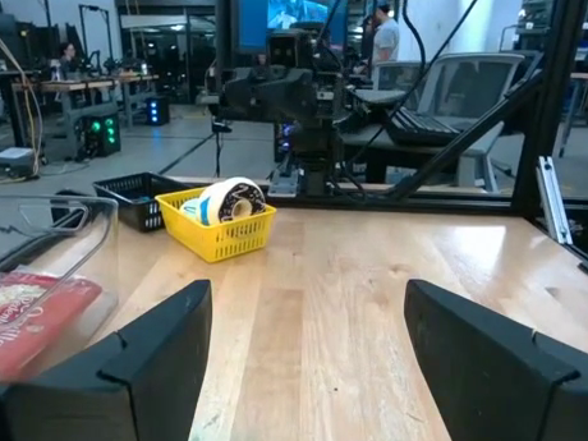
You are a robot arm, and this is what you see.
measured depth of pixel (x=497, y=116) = 68.5 cm
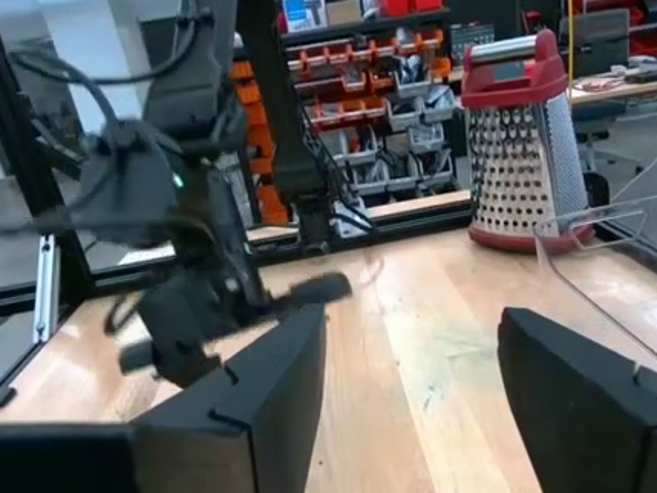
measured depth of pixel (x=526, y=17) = 400.7 cm
